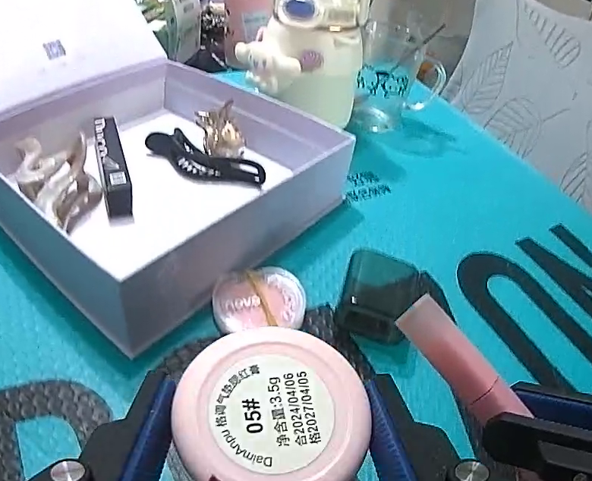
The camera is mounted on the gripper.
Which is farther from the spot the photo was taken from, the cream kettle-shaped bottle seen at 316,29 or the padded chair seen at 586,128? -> The padded chair.
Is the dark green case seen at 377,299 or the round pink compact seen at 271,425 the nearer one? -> The round pink compact.
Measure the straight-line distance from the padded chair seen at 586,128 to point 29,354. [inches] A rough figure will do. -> 26 inches.
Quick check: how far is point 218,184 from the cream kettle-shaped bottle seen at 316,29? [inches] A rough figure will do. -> 6 inches.
